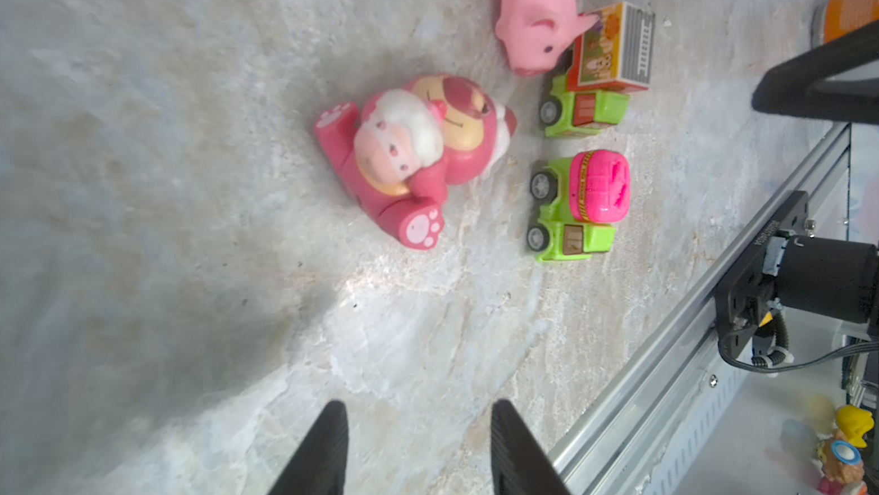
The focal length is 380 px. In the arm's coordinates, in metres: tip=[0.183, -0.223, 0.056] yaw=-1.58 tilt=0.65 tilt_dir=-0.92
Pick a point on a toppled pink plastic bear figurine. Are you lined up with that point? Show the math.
Toppled pink plastic bear figurine: pixel (415, 163)
Spot straight below the gripper: (344, 344)
Offset right in the image ≈ 0.005 m
Offset up in the image ≈ 0.060 m
Image right, in the arm's axes = (cos(yaw), sin(yaw)) = (cos(-1.58), sin(-1.58)) = (-0.009, -1.000)
Image up, in the arm's axes = (-sin(yaw), cos(yaw)) = (1.000, -0.009)
Move = offset right × image right + offset up × image up = 0.005 × (-0.009, -1.000) + 0.060 × (1.000, -0.009) = (0.060, -0.006) m
Target = tip + move = (0.183, -0.223) + (0.060, -0.006) = (0.243, -0.229) m
Distance to move = √(0.060² + (-0.006)²) = 0.060 m
Lined up (within 0.02 m)? 0.060 ≥ 0.02, so no
